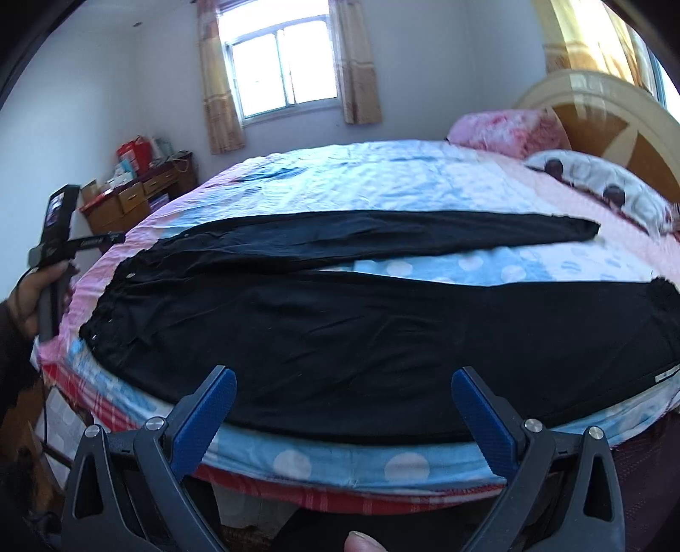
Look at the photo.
Input: I want to know how far the point at x=541, y=240 is from the camera. Round it. Write numbers in words.
Output: twelve inches
Input: Measure the point at x=541, y=240 to the point at x=227, y=330, straight line. Round it. Write numbers in words.
Output: seventeen inches
Input: Give me the depth of the point at x=278, y=220. Round it. Write numbers in words.
Output: nineteen inches
Input: Would you say the point at x=227, y=330 sits under 5.2 inches away from the camera?
Output: no
Input: Distance of the point at x=162, y=339 relative to the point at x=259, y=232? Round it. Write numbers in words.
Output: ten inches
